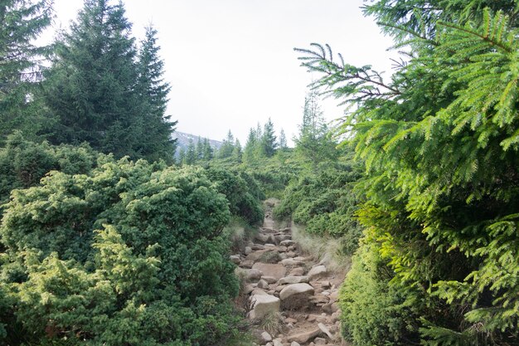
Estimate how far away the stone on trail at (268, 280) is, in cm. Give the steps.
Endpoints: (261, 278), (277, 280)
Real span: about 38.7 cm
Span in pixels = sqrt((277 - 261)^2 + (280 - 278)^2) = 16 px
Focal length: about 310 px
Distance from the camera = focal length * real span / span in pixels = 310 * 38.7 / 16 = 749.8 cm
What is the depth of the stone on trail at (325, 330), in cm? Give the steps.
Endpoints: (318, 323), (334, 339)
Real span: about 39.0 cm
Span in pixels = sqrt((334 - 318)^2 + (339 - 323)^2) = 23 px
Distance from the camera = focal length * real span / span in pixels = 310 * 39.0 / 23 = 525.7 cm
